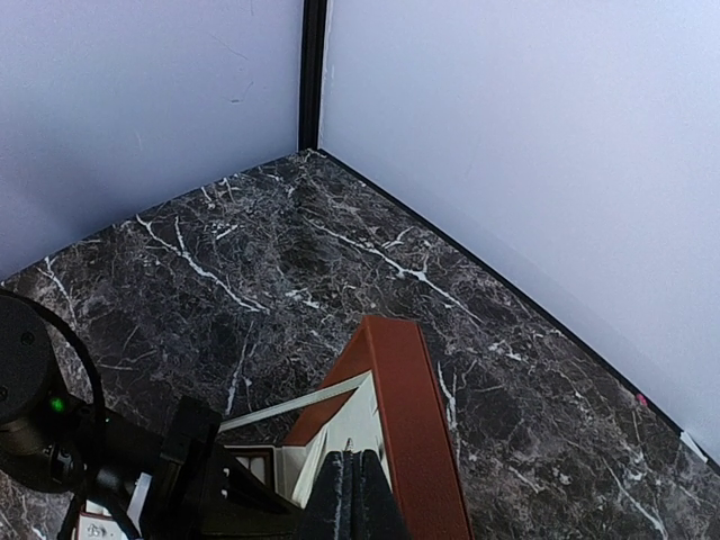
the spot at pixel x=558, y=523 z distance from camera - 0.284 m
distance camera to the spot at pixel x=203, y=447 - 0.180 m
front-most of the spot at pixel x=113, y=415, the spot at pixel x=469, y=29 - The spot at pixel x=113, y=415
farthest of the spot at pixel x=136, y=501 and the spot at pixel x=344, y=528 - The spot at pixel x=136, y=501
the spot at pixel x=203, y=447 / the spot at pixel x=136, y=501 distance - 0.048 m
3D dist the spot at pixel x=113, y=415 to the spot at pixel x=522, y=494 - 0.357 m
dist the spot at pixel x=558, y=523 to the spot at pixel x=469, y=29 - 0.569 m
